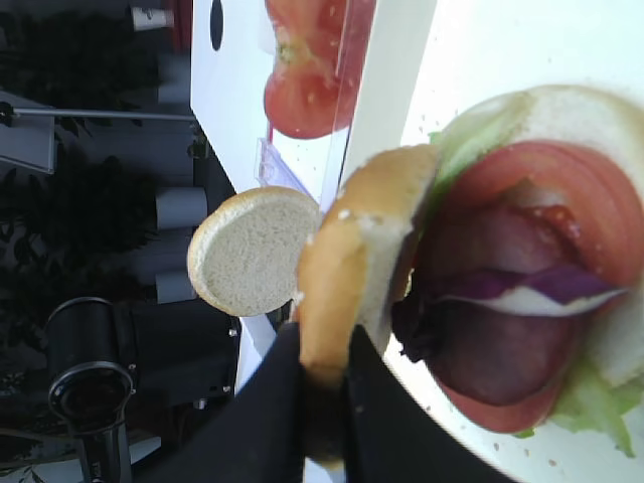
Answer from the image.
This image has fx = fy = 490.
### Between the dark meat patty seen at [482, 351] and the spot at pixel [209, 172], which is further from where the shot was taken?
spot at pixel [209, 172]

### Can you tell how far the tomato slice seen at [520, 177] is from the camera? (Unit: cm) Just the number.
13.8

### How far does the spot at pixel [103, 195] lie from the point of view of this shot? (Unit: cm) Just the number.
350.2

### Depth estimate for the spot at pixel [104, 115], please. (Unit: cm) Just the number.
160.0

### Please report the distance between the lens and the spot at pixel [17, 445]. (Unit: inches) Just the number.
117.5

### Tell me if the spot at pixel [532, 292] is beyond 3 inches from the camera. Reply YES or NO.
YES.

